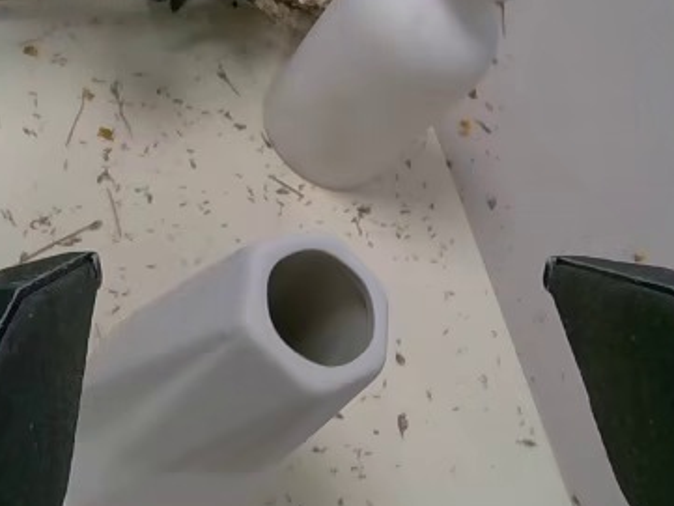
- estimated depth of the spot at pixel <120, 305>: 30 centimeters
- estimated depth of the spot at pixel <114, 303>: 30 centimeters
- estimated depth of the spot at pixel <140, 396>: 20 centimeters
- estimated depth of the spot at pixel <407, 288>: 39 centimeters
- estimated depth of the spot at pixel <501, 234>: 44 centimeters
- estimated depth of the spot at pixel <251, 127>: 38 centimeters
